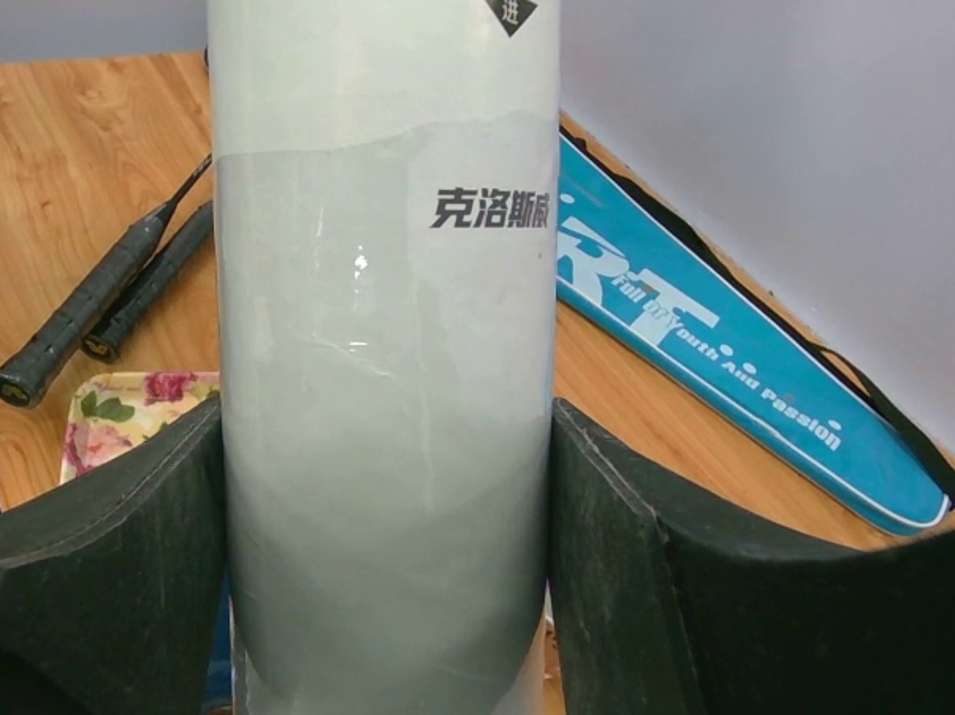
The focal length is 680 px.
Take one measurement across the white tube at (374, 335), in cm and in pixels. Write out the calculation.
Real size ~ 5.4 cm
Edge pixels: (220, 335), (553, 335)
Size in pixels = 553 - 220 = 333 px
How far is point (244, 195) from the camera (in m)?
0.100
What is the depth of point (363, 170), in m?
0.093
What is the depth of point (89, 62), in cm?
69.2
